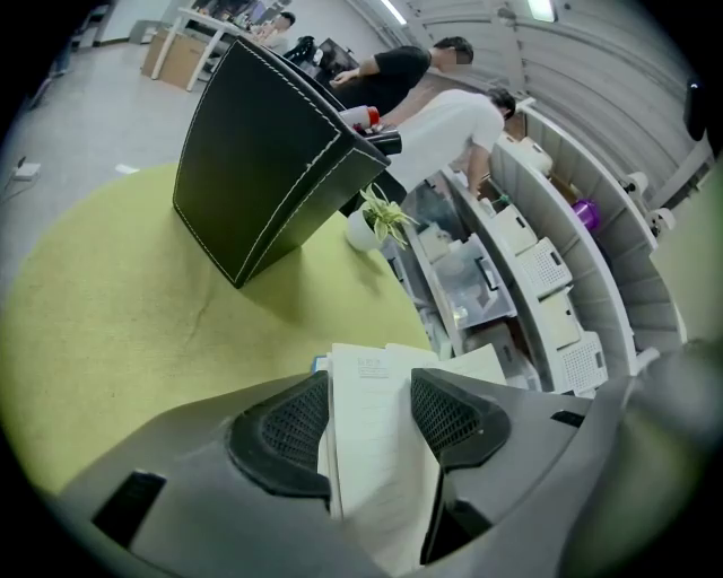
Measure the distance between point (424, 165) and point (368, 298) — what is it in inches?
31.31

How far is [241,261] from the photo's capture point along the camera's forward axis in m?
0.089

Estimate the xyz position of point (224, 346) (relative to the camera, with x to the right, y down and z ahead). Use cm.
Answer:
(-9.0, 3.7, 8.6)

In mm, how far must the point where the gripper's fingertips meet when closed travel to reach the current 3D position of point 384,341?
114

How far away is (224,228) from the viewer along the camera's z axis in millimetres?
77

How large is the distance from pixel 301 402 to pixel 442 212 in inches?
46.75

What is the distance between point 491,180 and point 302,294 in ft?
6.473

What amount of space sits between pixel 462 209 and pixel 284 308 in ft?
4.138

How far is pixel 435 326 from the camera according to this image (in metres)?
0.953

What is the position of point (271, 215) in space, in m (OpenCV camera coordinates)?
(-0.043, -0.032, 0.068)

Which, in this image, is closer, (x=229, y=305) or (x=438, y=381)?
(x=438, y=381)

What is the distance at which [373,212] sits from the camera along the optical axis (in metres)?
0.223

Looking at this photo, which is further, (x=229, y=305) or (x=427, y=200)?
(x=427, y=200)

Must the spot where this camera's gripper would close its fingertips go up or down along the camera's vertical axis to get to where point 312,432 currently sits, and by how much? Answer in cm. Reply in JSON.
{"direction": "down", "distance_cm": 2.3}

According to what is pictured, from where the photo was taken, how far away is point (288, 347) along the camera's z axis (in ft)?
0.396

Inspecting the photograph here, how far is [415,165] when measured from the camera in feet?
2.261

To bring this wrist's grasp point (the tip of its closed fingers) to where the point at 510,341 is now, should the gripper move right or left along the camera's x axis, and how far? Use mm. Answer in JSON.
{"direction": "right", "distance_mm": 633}

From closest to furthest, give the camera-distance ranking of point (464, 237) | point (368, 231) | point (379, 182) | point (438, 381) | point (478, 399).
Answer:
point (478, 399)
point (438, 381)
point (368, 231)
point (379, 182)
point (464, 237)

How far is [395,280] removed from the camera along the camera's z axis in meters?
0.339

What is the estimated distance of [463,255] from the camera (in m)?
0.796

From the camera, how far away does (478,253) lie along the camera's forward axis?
2.378 ft

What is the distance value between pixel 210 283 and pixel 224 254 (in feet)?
0.081

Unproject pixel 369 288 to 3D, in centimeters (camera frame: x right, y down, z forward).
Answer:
(0.4, 0.2, 24.9)

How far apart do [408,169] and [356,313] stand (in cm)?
80.3

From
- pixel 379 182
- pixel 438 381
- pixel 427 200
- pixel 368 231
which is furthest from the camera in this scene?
pixel 427 200

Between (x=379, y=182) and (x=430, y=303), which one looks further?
(x=430, y=303)

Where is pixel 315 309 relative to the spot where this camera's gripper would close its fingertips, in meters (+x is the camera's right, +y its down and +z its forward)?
(-0.057, -0.032, 0.047)
